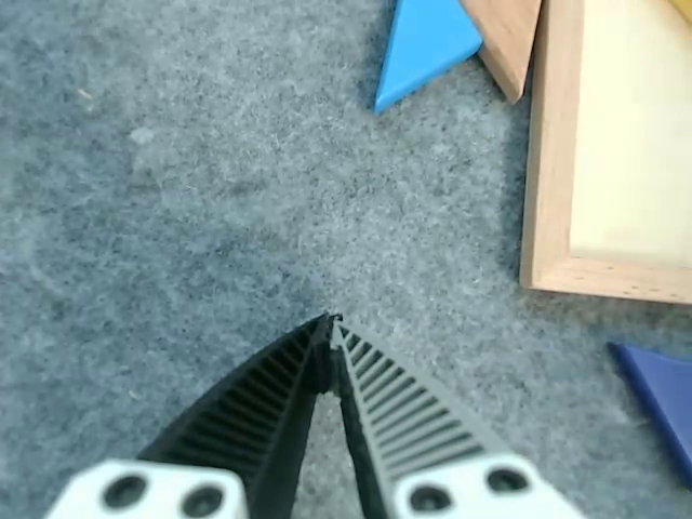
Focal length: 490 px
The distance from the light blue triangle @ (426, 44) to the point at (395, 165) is 3.2 centimetres.
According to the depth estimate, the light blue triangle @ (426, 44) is 13.0 centimetres from the camera.
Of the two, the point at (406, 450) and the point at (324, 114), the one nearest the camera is the point at (406, 450).
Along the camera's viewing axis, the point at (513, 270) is 13.6 centimetres out.
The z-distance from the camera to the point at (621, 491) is 13.4 centimetres.
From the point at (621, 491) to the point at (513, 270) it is 6.7 centimetres.
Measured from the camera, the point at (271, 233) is 13.5 centimetres away.
